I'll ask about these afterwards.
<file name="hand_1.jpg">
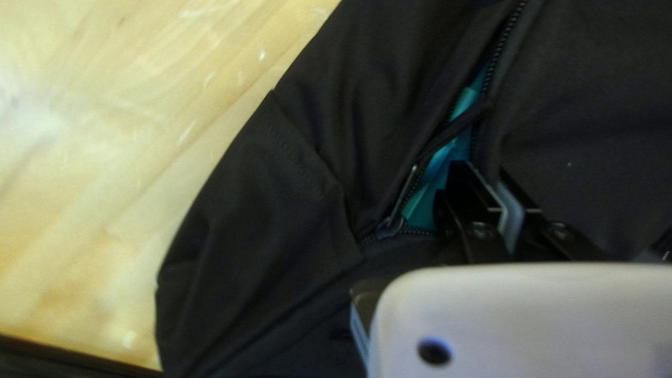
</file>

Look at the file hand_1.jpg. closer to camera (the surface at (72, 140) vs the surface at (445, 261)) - The surface at (445, 261).
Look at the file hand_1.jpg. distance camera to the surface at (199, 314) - 0.214 meters.
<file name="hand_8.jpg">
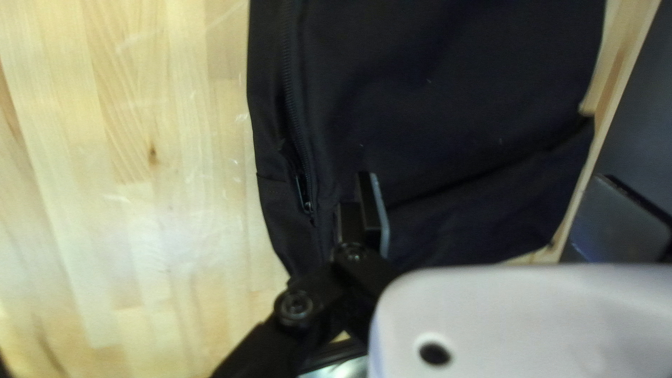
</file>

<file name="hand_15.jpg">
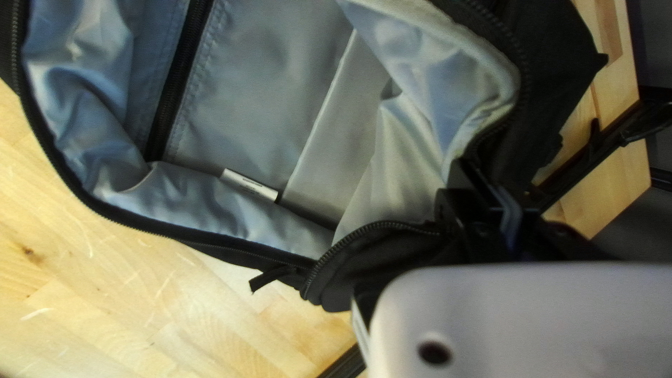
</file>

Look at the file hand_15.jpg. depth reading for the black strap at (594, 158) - 0.443 meters.
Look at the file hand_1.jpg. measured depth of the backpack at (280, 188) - 0.206 meters.
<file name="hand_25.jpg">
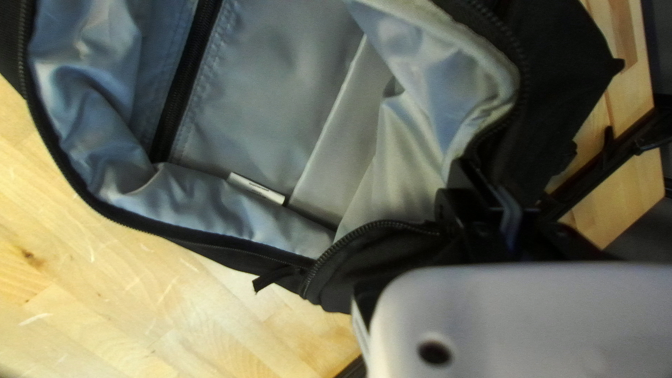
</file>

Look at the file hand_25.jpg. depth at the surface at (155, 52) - 0.239 meters.
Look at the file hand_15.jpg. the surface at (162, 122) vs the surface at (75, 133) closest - The surface at (75, 133).
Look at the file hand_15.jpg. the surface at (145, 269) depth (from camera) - 0.307 meters.
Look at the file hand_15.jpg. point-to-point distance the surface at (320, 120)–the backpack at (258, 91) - 0.056 meters.
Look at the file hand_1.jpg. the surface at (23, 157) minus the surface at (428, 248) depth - 0.037 meters.
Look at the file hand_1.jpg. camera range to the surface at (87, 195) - 0.239 meters.
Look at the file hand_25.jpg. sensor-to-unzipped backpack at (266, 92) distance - 0.274 meters.
